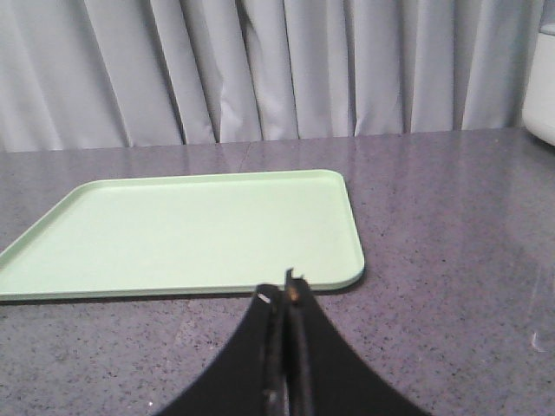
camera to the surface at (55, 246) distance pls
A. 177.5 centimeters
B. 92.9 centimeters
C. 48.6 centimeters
C.

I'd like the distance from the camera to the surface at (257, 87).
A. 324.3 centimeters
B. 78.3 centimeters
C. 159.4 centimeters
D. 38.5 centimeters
B.

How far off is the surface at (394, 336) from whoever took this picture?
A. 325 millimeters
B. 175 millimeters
A.

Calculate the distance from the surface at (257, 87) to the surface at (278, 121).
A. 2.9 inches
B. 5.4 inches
A.

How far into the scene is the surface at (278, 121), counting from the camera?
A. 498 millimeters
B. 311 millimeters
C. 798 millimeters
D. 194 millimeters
C.

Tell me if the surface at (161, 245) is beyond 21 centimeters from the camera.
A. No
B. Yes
B.

